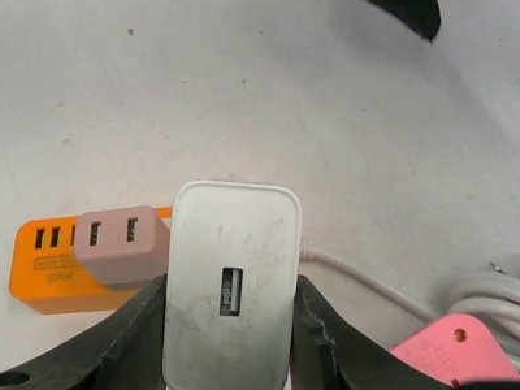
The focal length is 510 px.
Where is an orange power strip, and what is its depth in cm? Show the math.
Pixel: (48, 278)
Edges: (69, 218), (75, 311)
Size in the image = √((75 - 69)² + (311 - 218)²) = 93 px
Actual size ≈ 5.4 cm
Depth = focal length · actual size / size in the image = 510 · 5.4 / 93 = 29.6 cm
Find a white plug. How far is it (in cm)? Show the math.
Pixel: (235, 230)
Edges: (167, 285), (292, 295)
Size in the image = √((292 - 167)² + (295 - 285)²) = 125 px
Actual size ≈ 3.0 cm
Depth = focal length · actual size / size in the image = 510 · 3.0 / 125 = 12.2 cm
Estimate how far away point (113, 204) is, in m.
0.333
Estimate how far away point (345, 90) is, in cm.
35.0
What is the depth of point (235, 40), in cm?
37.9
